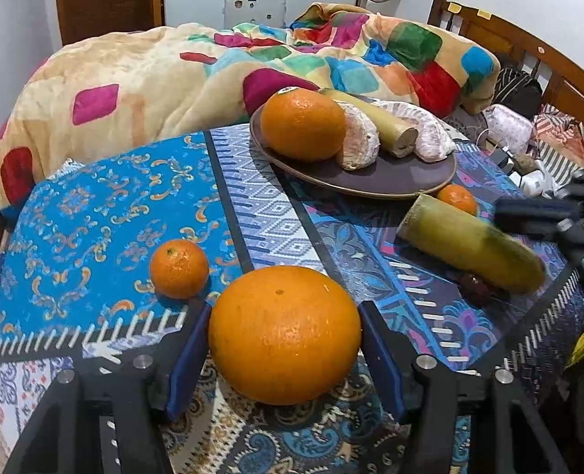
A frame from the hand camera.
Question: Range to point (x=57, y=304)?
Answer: Approx. 0.130 meters

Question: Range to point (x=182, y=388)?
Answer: Approx. 0.071 meters

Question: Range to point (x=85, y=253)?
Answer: Approx. 0.158 meters

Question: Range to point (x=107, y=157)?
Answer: Approx. 0.360 meters

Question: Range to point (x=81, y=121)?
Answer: Approx. 0.347 meters

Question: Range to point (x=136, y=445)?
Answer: Approx. 0.042 meters

